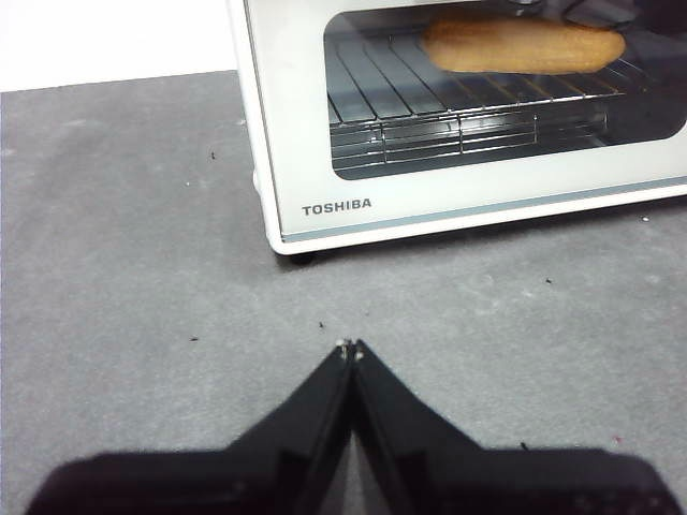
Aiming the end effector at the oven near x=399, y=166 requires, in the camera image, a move up.
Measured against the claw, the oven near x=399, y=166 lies right.
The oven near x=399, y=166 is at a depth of 278 mm.
